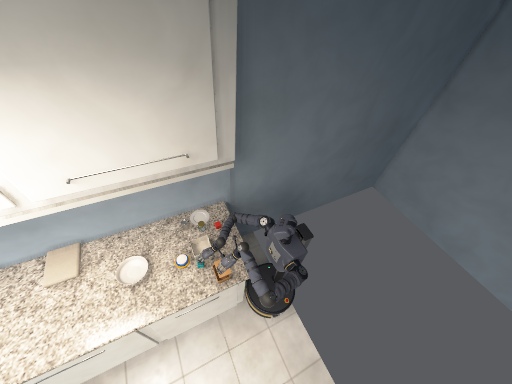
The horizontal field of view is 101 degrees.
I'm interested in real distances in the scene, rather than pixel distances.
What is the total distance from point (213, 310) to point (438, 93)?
360.0 cm

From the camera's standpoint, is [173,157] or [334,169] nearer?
[173,157]

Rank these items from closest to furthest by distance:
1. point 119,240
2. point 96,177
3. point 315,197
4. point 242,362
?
point 96,177
point 119,240
point 242,362
point 315,197

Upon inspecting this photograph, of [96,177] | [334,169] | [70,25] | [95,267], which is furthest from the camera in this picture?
[334,169]

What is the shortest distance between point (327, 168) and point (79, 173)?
2.436 meters

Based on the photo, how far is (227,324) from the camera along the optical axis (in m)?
2.235

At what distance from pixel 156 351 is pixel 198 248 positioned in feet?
3.873

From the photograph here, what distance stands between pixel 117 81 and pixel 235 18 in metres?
0.573

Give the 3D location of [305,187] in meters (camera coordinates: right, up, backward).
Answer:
(0.652, 0.059, -2.788)

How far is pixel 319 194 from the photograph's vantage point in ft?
10.238

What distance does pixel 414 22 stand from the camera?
1.696 m

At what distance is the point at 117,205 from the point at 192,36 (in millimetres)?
1333

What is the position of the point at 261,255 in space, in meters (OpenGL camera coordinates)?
(0.072, -0.836, -2.786)

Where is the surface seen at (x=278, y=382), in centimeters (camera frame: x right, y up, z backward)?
(20.9, -176.5, -196.2)

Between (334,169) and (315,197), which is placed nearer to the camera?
(334,169)

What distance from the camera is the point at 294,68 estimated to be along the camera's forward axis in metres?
1.510

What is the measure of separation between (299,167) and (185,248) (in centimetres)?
146.2

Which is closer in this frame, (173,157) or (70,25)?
(70,25)

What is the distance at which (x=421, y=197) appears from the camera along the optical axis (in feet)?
10.331

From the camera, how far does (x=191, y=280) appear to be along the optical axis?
63.79 inches

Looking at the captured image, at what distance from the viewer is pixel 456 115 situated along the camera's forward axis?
2531 mm

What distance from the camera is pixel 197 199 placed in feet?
6.533

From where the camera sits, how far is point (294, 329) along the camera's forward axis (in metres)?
2.256
